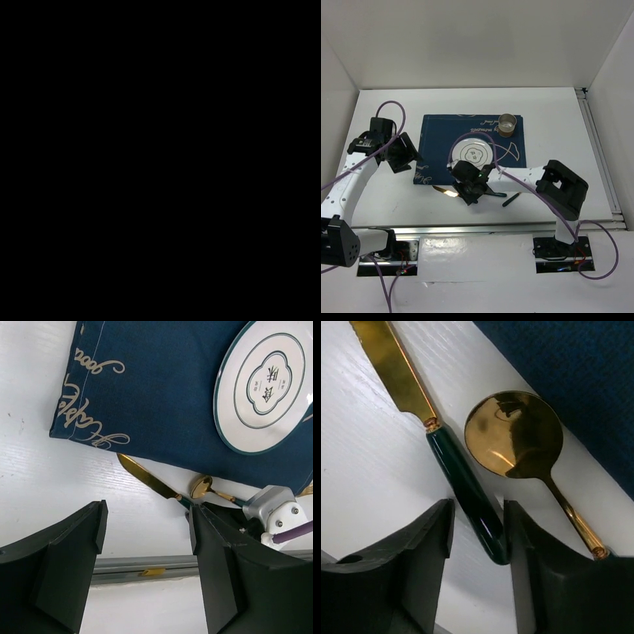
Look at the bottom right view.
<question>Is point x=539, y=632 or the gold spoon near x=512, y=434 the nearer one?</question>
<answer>Point x=539, y=632.</answer>
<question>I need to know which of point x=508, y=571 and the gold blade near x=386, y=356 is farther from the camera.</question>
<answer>Point x=508, y=571.</answer>
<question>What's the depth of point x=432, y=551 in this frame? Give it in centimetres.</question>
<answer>10.7 cm.</answer>
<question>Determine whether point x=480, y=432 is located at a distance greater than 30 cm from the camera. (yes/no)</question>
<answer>No.</answer>
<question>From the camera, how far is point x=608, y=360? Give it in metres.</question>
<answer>0.100 m.</answer>
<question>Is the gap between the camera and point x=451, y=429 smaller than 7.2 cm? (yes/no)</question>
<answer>No.</answer>
